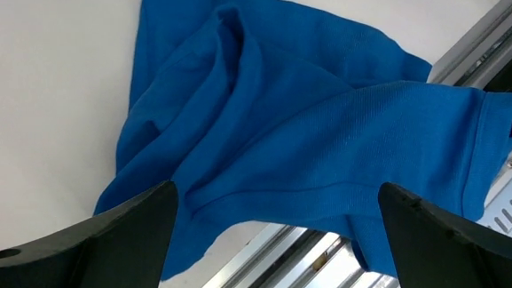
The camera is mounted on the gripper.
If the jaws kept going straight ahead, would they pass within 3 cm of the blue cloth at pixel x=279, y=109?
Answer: no
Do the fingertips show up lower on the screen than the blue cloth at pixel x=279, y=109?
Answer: yes
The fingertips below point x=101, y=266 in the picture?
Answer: no
